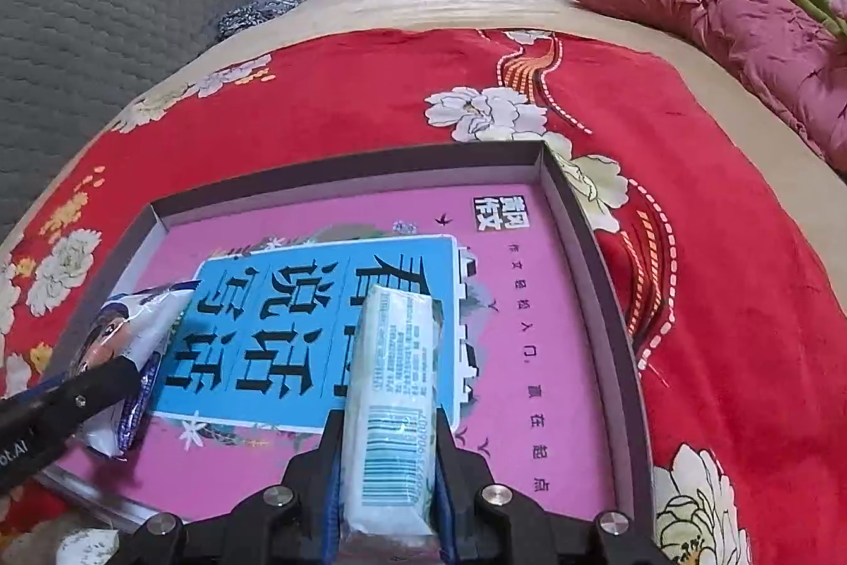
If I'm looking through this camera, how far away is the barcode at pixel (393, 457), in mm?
89 millimeters.
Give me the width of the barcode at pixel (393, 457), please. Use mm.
14 millimeters.
